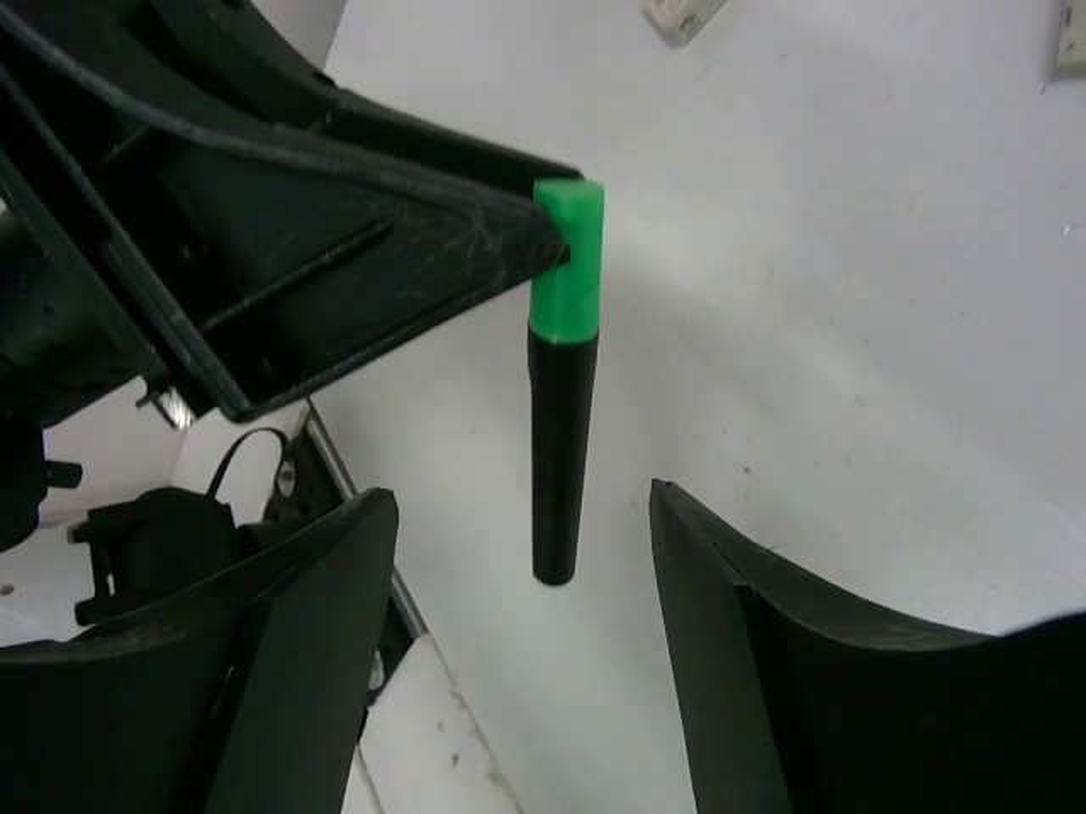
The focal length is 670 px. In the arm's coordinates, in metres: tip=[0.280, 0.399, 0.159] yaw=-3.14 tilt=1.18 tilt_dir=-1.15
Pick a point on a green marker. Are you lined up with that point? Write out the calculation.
Green marker: pixel (564, 326)
Going straight down, the gripper lands at: (790, 496)
Gap right in the picture: about 0.011 m, after correcting for the viewing angle (in raw pixels, the point is left of the landing spot)
Gap up in the picture: about 0.037 m
Picture right, in the arm's axes = (cos(yaw), sin(yaw)) = (cos(-3.14), sin(-3.14)) = (-1.000, -0.002)
Picture up, in the arm's axes = (-sin(yaw), cos(yaw)) = (0.002, -1.000)
Move = gap right * picture right + gap up * picture up = 0.011 * (-1.000, -0.002) + 0.037 * (0.002, -1.000) = (-0.011, -0.037) m
Goal = tip + move = (0.280, 0.399) + (-0.011, -0.037) = (0.269, 0.362) m
Length of the move = sqrt((-0.011)^2 + (-0.037)^2) = 0.039 m
Lined up (within 0.02 m)? 0.039 >= 0.02, so no
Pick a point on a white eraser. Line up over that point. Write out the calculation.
White eraser: pixel (676, 29)
Going straight down, the gripper lands at: (790, 496)
Gap right in the picture: about -0.025 m
Gap up in the picture: about 0.186 m
Picture right, in the arm's axes = (cos(yaw), sin(yaw)) = (cos(-3.14), sin(-3.14)) = (-1.000, -0.002)
Picture up, in the arm's axes = (-sin(yaw), cos(yaw)) = (0.002, -1.000)
Move = gap right * picture right + gap up * picture up = -0.025 * (-1.000, -0.002) + 0.186 * (0.002, -1.000) = (0.025, -0.186) m
Goal = tip + move = (0.280, 0.399) + (0.025, -0.186) = (0.305, 0.213) m
Length of the move = sqrt(0.025^2 + (-0.186)^2) = 0.188 m
Already lined up (within 0.02 m)? 0.188 >= 0.02, so no
